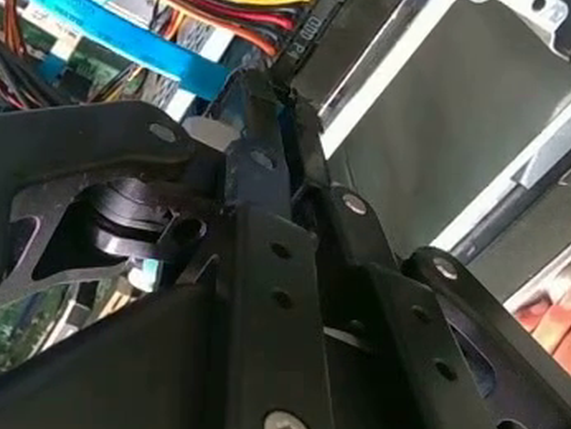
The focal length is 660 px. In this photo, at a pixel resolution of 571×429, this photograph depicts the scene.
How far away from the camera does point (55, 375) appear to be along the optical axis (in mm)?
66

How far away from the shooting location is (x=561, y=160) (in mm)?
166

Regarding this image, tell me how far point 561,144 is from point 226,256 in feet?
0.356

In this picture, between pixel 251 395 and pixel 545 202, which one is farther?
pixel 545 202

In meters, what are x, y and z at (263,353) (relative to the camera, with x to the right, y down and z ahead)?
(-0.003, 0.015, 0.073)

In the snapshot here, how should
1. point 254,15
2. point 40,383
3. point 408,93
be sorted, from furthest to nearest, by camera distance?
point 408,93
point 254,15
point 40,383

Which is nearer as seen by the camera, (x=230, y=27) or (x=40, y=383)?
(x=40, y=383)

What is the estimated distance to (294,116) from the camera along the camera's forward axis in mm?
149

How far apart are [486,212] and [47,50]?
0.191 metres

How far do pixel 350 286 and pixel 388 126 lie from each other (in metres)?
0.185

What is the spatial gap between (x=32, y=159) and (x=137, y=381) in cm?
3.5

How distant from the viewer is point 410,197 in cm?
24.9

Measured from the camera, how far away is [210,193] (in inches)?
4.50

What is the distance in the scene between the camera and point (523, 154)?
0.168m

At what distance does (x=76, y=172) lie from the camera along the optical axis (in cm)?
9.1

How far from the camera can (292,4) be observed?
0.149 meters

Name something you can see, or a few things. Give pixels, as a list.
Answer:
- blue wire (109, 14)

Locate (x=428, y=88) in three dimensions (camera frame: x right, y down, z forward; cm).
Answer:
(5.6, -5.0, 26.1)
